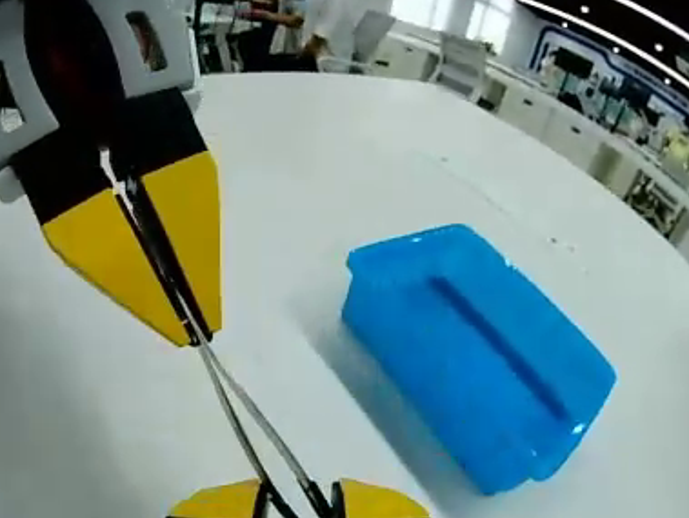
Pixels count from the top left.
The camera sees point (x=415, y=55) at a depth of 273.3 centimetres.
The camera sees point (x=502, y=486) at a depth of 16.7 centimetres.
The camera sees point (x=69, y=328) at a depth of 19.6 centimetres.
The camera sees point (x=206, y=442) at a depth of 17.0 centimetres.
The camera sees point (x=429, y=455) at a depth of 19.5 centimetres.
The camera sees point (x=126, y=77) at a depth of 8.4 centimetres.
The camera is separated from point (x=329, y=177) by 42.4 centimetres.
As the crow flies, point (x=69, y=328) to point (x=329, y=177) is 30.8 centimetres.
